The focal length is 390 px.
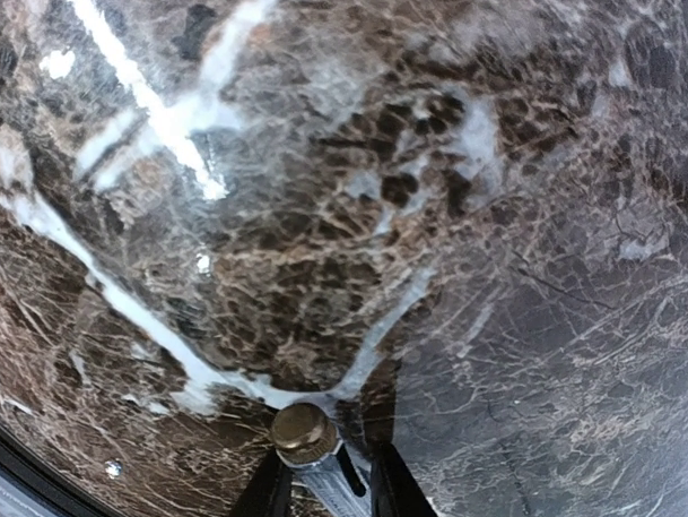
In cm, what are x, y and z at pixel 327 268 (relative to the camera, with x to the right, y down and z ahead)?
(-0.3, 0.2, 6.7)

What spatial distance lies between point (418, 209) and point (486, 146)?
0.01m

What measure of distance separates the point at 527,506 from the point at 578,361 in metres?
0.08

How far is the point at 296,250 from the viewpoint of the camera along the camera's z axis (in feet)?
0.21

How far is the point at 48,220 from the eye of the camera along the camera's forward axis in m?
0.06

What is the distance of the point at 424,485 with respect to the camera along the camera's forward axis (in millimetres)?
104

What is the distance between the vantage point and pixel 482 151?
58mm

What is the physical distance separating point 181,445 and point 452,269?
0.08m

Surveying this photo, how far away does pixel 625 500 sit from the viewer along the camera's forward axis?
0.453ft

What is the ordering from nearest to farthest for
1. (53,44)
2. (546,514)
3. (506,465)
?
(53,44) → (506,465) → (546,514)

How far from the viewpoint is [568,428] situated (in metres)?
0.10

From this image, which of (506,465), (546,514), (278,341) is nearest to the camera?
(278,341)

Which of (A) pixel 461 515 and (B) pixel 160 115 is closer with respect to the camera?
(B) pixel 160 115

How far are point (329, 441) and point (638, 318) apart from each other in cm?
8.0

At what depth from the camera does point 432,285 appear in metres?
0.07

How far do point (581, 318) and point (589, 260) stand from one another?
0.01m

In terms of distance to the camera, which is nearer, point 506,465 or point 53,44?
point 53,44

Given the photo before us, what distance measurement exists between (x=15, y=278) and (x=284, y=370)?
0.215ft

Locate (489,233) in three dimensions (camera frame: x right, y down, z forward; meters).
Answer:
(0.026, -0.004, 0.065)

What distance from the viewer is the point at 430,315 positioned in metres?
0.07

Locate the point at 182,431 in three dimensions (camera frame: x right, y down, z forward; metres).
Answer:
(-0.042, 0.045, 0.088)

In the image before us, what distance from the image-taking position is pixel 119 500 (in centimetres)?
11.1

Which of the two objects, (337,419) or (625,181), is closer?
(625,181)
